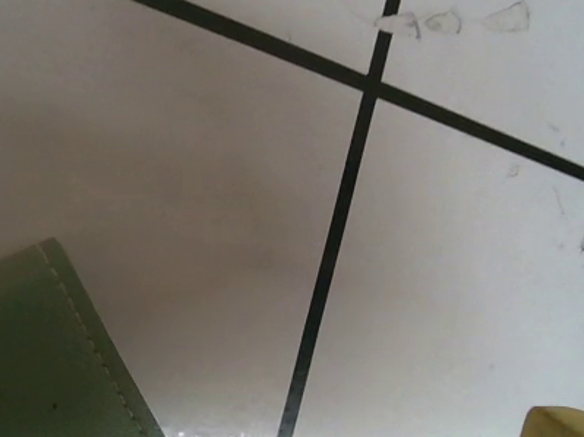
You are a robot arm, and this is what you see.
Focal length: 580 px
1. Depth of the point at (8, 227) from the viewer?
About 97 millimeters from the camera.
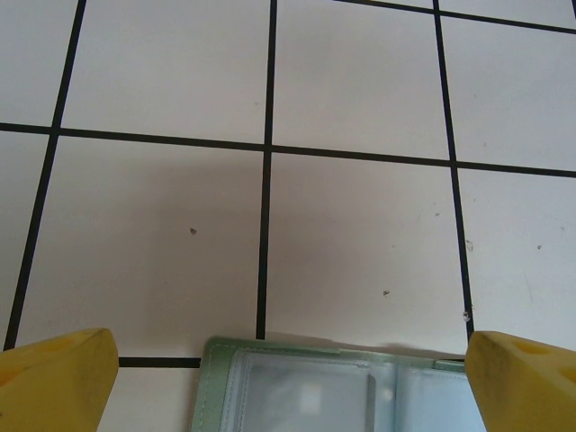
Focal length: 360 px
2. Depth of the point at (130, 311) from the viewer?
About 150 millimeters from the camera.
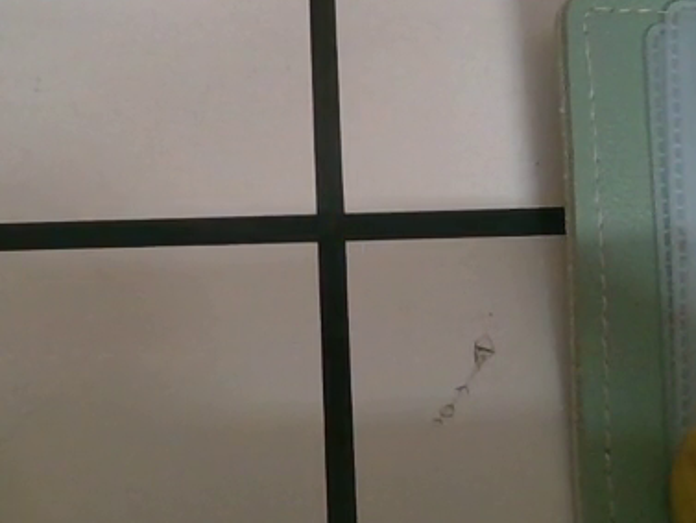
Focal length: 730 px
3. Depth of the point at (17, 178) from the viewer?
About 102 millimeters from the camera.
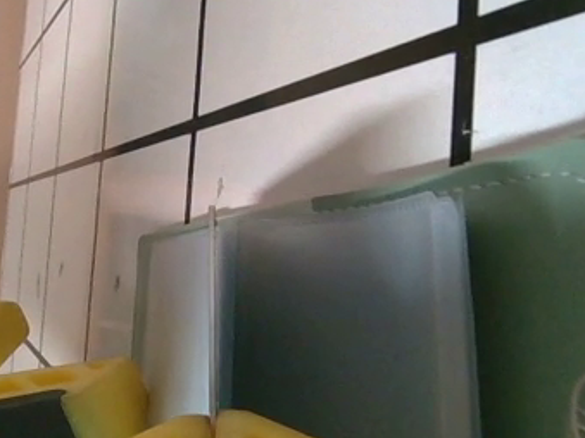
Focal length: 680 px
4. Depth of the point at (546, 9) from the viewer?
About 85 millimeters from the camera.
